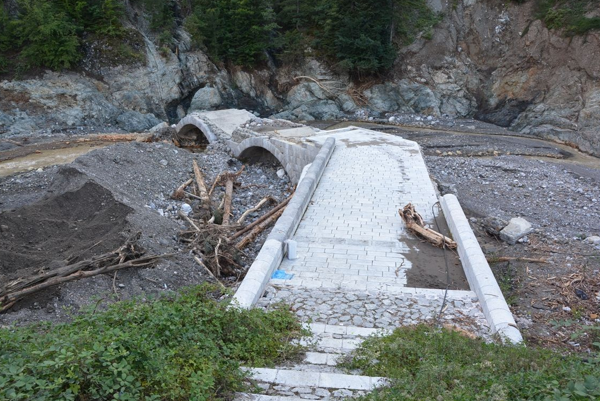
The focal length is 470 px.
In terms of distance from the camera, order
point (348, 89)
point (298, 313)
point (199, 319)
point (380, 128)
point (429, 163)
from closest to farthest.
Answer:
1. point (199, 319)
2. point (298, 313)
3. point (429, 163)
4. point (380, 128)
5. point (348, 89)

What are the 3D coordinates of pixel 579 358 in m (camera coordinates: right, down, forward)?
(2.44, 1.38, 4.11)

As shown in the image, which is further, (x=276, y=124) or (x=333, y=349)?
(x=276, y=124)

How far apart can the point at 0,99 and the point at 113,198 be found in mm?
16815

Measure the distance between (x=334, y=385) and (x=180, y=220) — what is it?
27.4 feet

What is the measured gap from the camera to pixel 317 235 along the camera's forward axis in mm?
8926

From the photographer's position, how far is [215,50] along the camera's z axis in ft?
96.4

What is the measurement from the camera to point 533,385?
3521mm

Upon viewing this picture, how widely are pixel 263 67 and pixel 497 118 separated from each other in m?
14.7

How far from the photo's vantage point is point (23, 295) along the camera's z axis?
7217mm

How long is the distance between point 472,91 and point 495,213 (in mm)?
18207

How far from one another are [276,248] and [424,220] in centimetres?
344

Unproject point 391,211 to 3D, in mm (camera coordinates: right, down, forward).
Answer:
(1938, 238, 9917)

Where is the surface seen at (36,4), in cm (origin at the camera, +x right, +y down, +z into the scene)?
(-1330, -990, 2341)

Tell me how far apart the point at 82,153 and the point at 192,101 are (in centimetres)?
1134

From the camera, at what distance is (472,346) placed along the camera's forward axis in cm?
475

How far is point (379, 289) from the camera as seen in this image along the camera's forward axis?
6994mm

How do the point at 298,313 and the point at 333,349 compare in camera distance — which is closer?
the point at 333,349

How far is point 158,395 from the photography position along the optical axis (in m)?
3.57

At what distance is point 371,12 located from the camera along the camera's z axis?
27.9m

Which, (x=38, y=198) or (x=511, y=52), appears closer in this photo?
(x=38, y=198)

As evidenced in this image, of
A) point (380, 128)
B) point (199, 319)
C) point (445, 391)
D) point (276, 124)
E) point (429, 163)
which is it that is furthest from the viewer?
point (380, 128)

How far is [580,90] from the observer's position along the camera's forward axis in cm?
2356
